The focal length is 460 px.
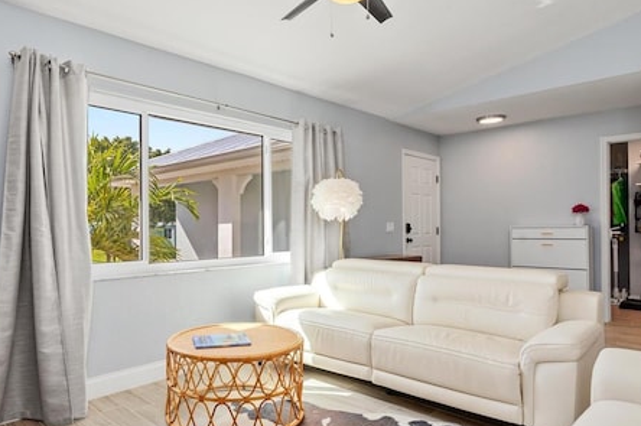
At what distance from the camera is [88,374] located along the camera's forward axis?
2856mm

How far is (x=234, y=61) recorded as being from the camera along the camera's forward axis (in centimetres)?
369

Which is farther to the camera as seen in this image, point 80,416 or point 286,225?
point 286,225

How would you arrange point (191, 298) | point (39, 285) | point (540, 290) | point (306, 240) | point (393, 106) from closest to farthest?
1. point (39, 285)
2. point (540, 290)
3. point (191, 298)
4. point (306, 240)
5. point (393, 106)

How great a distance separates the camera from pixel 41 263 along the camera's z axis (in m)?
2.45

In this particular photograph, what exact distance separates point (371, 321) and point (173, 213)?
5.64 ft

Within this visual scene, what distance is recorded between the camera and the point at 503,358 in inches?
97.7

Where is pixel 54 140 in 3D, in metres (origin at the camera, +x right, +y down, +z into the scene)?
(-1.57, -0.43, 2.57)

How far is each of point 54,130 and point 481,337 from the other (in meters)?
2.81

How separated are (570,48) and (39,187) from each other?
4415 mm

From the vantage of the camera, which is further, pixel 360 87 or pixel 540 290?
pixel 360 87

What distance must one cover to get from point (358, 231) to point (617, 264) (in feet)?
13.1

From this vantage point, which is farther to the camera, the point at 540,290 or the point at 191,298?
the point at 191,298

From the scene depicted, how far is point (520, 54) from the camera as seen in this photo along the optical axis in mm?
4418

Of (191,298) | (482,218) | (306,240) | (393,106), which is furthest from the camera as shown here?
(482,218)

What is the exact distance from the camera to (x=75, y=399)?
2.54 meters

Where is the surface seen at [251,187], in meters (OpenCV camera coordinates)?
(-0.65, -0.24, 4.28)

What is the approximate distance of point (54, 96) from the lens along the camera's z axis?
2.59 meters

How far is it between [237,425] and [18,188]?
5.88ft

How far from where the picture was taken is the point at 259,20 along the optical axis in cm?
320

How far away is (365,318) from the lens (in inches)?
130

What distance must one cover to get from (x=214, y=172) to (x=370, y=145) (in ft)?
6.86

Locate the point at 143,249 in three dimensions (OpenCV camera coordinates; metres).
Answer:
(-1.31, 0.27, 3.27)
